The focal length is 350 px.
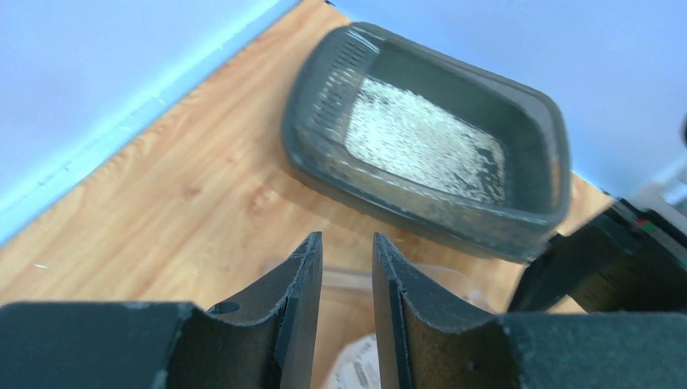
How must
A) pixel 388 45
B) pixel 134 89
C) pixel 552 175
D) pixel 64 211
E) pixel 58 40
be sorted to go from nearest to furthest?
1. pixel 58 40
2. pixel 64 211
3. pixel 134 89
4. pixel 552 175
5. pixel 388 45

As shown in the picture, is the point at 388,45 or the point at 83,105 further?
the point at 388,45

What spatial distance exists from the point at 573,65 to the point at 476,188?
253mm

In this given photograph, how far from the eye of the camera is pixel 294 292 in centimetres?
8.3

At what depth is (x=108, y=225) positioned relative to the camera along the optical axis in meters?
0.342

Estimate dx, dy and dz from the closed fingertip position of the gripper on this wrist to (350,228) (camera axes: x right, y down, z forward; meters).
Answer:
(0.002, 0.020, 0.274)

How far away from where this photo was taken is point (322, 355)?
1.160ft

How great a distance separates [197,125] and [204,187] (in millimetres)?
83

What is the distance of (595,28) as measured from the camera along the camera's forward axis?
48.9 centimetres

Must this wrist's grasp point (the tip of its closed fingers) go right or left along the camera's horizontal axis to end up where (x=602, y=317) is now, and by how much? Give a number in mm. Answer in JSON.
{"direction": "right", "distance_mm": 26}

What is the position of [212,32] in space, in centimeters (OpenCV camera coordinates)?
(-18.0, -21.8, 45.8)

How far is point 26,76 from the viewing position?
275 millimetres

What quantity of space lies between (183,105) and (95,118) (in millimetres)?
92

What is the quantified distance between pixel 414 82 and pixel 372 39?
101 millimetres

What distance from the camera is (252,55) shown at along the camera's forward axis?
489mm

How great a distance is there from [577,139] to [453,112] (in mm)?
257

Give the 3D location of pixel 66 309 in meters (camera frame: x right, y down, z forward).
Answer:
(-0.027, 0.011, 0.033)

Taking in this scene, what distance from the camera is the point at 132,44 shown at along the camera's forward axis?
35.1cm

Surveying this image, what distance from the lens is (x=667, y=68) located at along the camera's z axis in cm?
48.6

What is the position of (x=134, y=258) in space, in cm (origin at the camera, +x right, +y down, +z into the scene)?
(-20.8, 5.8, 33.7)

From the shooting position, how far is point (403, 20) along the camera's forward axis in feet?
1.993

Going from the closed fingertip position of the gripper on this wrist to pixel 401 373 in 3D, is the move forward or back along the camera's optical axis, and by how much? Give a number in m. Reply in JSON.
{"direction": "back", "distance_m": 0.087}

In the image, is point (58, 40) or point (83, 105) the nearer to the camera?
point (58, 40)

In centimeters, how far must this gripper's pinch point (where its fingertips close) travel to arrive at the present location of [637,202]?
16.4

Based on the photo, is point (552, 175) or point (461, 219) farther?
point (552, 175)

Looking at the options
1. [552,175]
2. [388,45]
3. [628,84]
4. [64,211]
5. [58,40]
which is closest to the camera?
[58,40]

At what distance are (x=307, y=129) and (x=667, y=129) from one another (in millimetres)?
574
